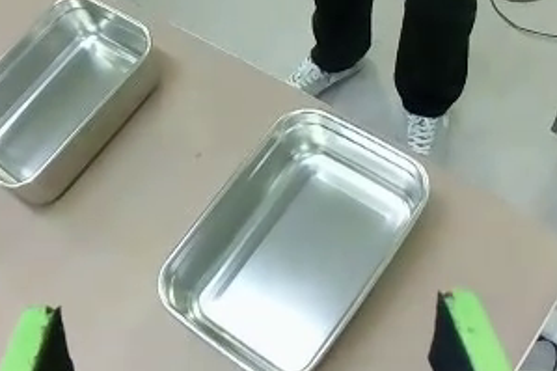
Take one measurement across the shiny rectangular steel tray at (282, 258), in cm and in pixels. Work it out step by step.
True size: about 19.2 cm
Opposite edges: (215, 348), (374, 136)
Size in pixels = sqrt((374 - 215)^2 + (348 - 136)^2) = 265 px
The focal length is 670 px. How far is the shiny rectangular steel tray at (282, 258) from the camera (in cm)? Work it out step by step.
Distance from the camera = focal length * true size / size in pixels = 670 * 19.2 / 265 = 48.5 cm
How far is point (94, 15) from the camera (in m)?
0.625
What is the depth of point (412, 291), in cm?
46.8
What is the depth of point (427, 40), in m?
1.253
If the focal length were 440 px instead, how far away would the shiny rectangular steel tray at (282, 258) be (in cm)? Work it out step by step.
Distance from the camera = focal length * true size / size in pixels = 440 * 19.2 / 265 = 31.9 cm
